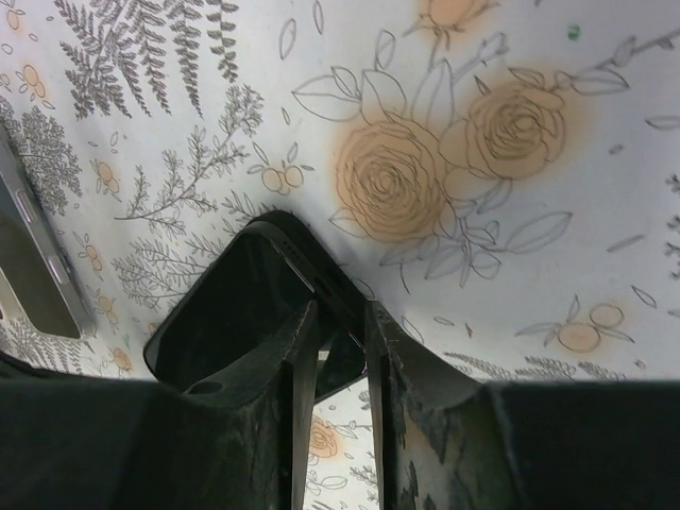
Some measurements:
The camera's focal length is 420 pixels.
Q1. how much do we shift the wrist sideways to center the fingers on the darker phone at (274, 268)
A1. left 2.5 centimeters

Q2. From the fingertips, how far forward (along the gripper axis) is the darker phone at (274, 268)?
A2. ~1.8 centimeters

